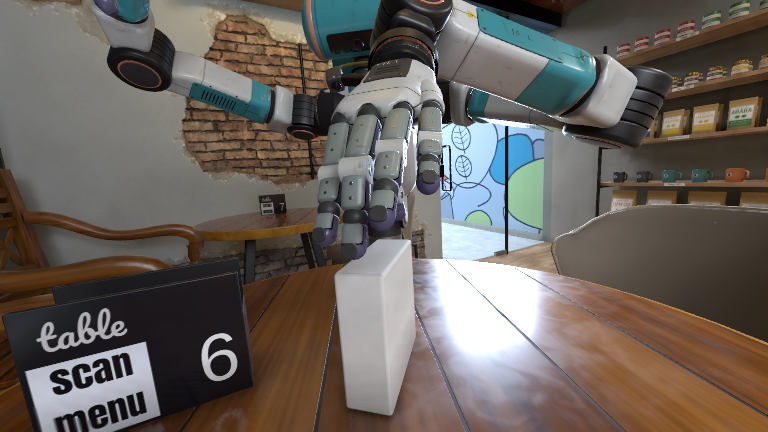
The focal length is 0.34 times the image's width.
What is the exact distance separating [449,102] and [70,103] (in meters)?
1.823

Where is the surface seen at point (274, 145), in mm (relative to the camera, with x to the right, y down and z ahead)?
(-697, -449, 1780)

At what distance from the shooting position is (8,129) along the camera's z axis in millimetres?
1261

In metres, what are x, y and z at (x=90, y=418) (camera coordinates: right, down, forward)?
(-0.198, 0.137, 0.189)

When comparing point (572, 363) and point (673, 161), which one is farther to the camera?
point (673, 161)

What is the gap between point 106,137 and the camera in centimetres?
141.2

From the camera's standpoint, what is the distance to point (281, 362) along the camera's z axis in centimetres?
26.2

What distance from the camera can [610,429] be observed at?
17.7 centimetres

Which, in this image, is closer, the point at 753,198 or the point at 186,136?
the point at 186,136

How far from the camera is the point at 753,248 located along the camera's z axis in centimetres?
51.6

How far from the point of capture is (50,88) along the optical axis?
4.288 ft

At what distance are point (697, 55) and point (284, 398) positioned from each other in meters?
3.352

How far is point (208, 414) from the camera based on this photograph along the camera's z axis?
0.208 metres

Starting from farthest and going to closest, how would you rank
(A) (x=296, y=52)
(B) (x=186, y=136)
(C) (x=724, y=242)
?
(A) (x=296, y=52), (B) (x=186, y=136), (C) (x=724, y=242)

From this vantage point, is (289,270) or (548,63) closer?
(548,63)

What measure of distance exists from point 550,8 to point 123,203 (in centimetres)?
384.7

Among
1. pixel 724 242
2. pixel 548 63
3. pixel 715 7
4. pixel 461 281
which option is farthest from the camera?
pixel 715 7

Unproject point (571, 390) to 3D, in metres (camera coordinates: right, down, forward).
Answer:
(0.140, 0.130, 0.209)

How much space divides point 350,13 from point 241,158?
1385 mm

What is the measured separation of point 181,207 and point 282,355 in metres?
1.688

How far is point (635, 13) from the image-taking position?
2.377 m

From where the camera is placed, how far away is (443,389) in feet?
0.713

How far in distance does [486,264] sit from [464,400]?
1.035 feet
